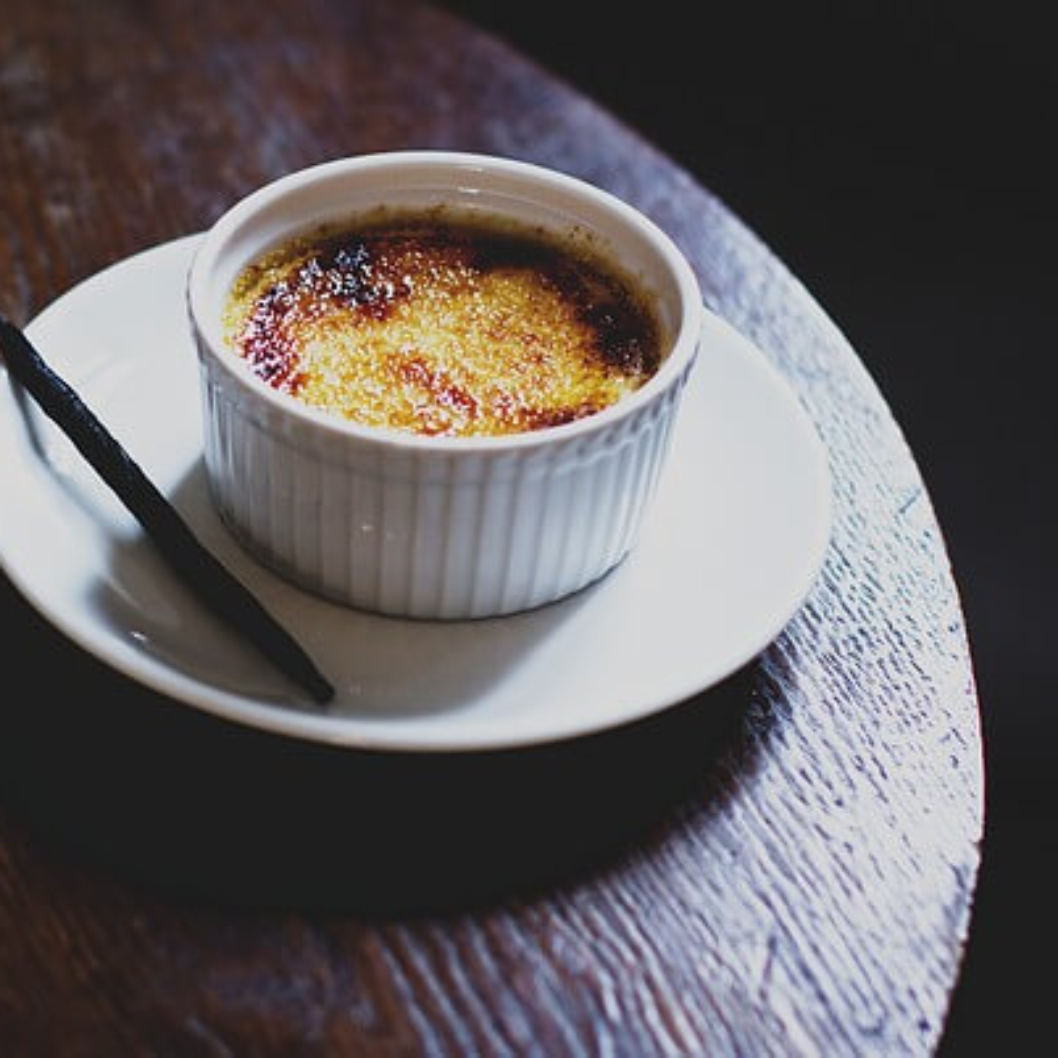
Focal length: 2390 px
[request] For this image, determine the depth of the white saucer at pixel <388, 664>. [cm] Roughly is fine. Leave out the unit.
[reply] 41
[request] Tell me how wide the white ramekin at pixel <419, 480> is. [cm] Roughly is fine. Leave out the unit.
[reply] 8
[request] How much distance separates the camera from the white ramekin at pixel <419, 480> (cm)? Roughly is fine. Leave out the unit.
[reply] 40
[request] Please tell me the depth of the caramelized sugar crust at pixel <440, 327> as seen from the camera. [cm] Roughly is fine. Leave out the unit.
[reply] 45
